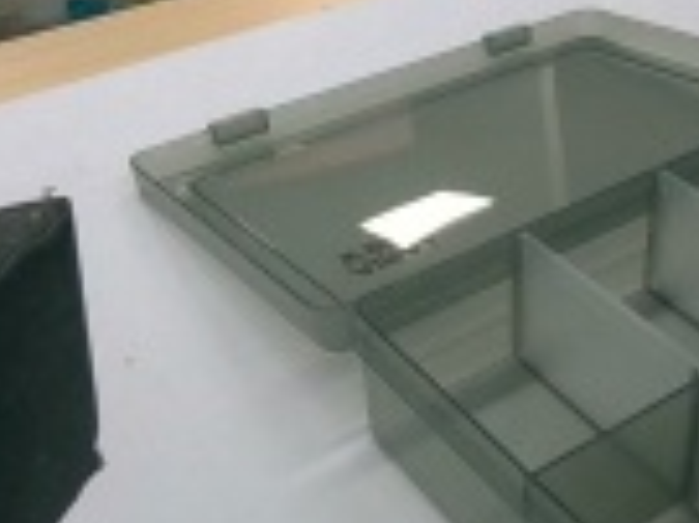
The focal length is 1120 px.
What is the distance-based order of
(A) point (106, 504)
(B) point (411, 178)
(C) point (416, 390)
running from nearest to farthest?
(C) point (416, 390)
(A) point (106, 504)
(B) point (411, 178)

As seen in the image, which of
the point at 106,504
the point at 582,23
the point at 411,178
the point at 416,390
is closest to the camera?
the point at 416,390

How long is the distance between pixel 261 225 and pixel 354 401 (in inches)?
3.15

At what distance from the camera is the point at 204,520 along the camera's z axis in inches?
10.28

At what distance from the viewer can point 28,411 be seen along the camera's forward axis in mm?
86

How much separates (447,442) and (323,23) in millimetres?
287

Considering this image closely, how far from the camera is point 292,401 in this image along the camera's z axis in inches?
11.41

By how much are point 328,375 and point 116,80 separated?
0.635 ft

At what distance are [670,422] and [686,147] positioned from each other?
171mm

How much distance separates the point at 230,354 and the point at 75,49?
24.6 centimetres

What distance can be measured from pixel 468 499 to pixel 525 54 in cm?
22.9

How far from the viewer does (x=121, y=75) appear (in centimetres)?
44.4

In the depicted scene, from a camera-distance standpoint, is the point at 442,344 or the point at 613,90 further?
the point at 613,90

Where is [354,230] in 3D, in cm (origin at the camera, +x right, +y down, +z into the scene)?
(0.2, -1.0, 34.3)

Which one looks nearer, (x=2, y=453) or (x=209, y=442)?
(x=2, y=453)

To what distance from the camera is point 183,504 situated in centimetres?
26.5

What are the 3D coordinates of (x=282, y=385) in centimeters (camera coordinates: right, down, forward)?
(-1.6, 3.1, 29.5)

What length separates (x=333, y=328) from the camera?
282mm

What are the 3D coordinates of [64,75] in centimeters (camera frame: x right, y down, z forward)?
(-11.8, -7.9, 48.4)

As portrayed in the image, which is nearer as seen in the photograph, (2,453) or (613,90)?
(2,453)

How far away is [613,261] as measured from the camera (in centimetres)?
30.7

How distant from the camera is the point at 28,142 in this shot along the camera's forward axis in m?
0.403

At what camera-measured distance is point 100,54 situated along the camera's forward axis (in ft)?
1.632
